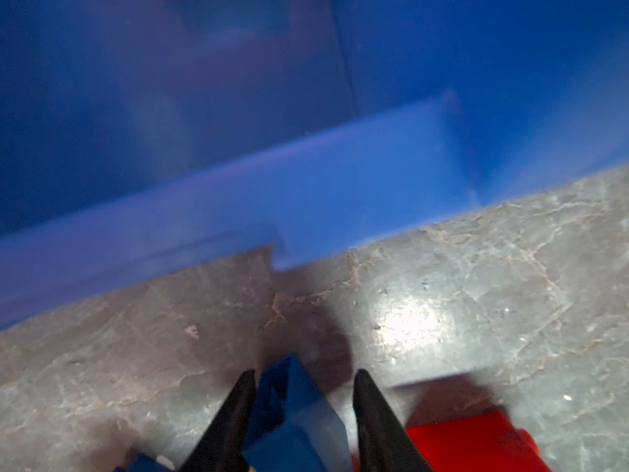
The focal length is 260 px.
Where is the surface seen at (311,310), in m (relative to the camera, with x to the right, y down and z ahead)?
(-0.002, 0.026, 0.099)

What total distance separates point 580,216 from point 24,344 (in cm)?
20.9

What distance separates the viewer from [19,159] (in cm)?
8.3

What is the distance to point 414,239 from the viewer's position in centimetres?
9.5

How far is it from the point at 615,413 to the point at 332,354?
11.3 centimetres

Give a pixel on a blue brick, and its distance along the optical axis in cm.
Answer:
[293, 417], 7.5 cm

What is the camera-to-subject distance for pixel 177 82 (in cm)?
8.1

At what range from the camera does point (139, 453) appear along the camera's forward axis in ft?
0.353

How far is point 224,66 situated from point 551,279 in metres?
0.131

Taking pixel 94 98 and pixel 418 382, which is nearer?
pixel 94 98

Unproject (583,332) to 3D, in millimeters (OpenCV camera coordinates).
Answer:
(100, 33, 103)

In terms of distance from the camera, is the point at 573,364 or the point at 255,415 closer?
the point at 255,415

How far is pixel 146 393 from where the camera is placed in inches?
4.05

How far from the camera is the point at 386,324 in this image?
0.329 ft

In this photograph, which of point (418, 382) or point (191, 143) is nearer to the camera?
point (191, 143)

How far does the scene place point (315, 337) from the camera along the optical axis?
0.330ft

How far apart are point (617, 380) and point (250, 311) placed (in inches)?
5.59

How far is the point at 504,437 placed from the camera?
98mm
